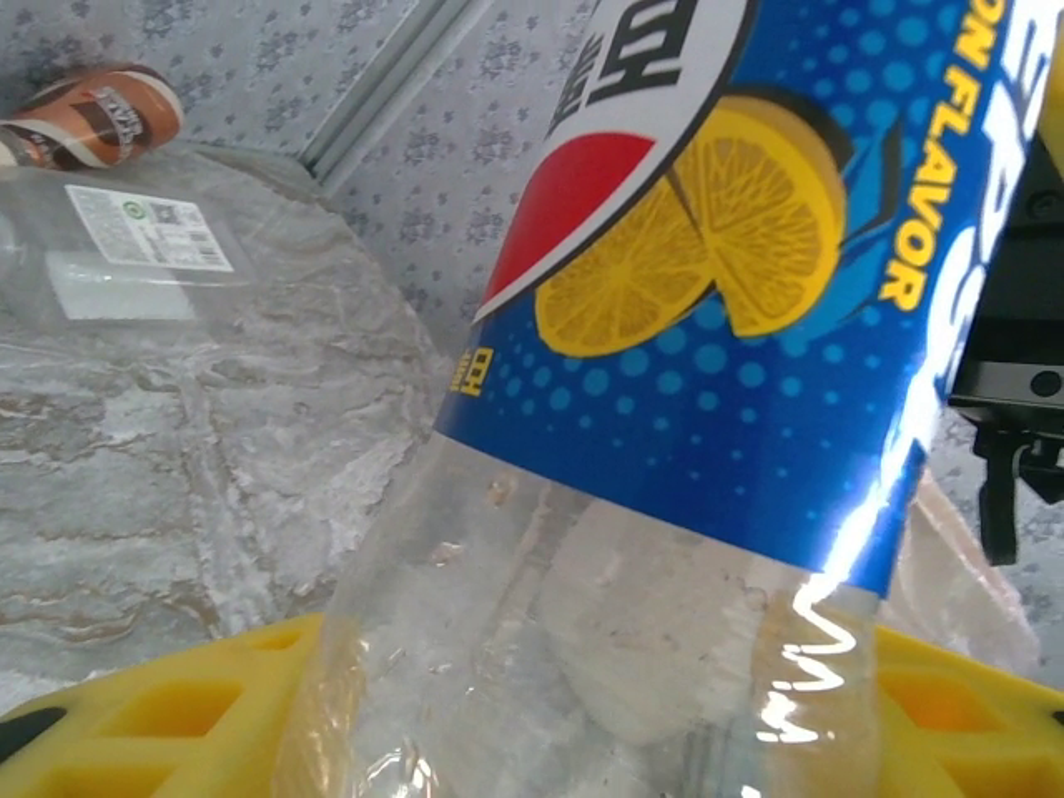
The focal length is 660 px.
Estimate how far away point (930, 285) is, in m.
0.065
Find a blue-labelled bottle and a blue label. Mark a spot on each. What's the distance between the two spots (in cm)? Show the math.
Blue-labelled bottle: at (619, 586), depth ≈ 6.6 cm
Blue label: at (725, 316), depth ≈ 6.4 cm
Offset in the image plane ≈ 2.9 cm
Depth offset = 6.6 - 6.4 = 0.2 cm
Straight-line distance = √(offset in the image plane² + depth offset²) = √(2.9² + 0.2²) = 2.9 cm
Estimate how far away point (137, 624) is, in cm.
31.6
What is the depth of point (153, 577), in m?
0.334
